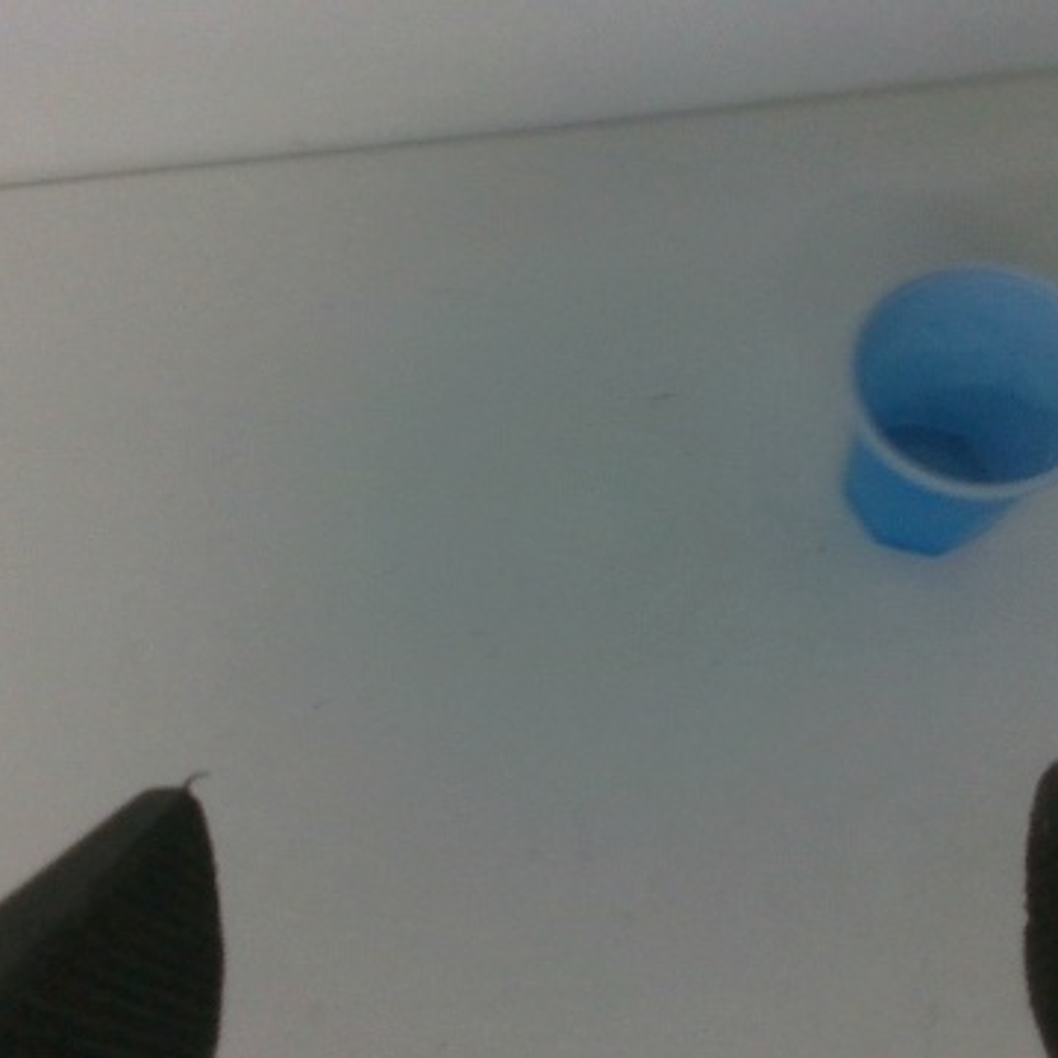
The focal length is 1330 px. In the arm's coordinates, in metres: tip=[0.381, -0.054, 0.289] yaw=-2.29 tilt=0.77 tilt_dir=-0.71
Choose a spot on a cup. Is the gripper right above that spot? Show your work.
Cup: at (977, 409)
Going straight down, the gripper lands at: (634, 1006)
Gap right in the image ~ 0.116 m
Gap up in the image ~ 0.171 m
Image right, in the arm's axes = (cos(yaw), sin(yaw)) = (cos(-2.29), sin(-2.29)) = (-0.659, -0.752)
Image up, in the arm's axes = (-sin(yaw), cos(yaw)) = (0.752, -0.659)
Move = gap right * image right + gap up * image up = 0.116 * (-0.659, -0.752) + 0.171 * (0.752, -0.659) = (0.052, -0.200) m
Goal = tip + move = (0.381, -0.054) + (0.052, -0.200) = (0.433, -0.254) m
Distance to move = sqrt(0.052**2 + (-0.200)**2) = 0.207 m
Lined up (within 0.02 m)? 0.207 >= 0.02, so no
